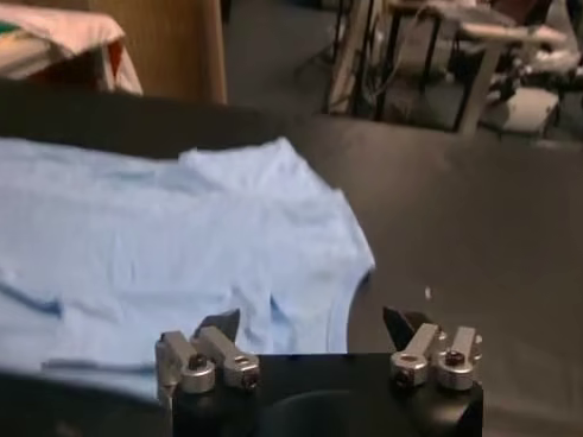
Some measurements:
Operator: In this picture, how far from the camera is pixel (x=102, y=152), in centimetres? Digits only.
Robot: 55.3
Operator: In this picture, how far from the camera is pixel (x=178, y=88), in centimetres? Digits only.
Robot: 206.0
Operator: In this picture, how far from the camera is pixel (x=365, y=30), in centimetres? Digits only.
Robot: 214.9
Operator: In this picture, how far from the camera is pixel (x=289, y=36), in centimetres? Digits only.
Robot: 427.0
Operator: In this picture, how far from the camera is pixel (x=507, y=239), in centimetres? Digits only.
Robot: 44.9
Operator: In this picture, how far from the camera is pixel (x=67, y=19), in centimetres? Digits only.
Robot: 112.0
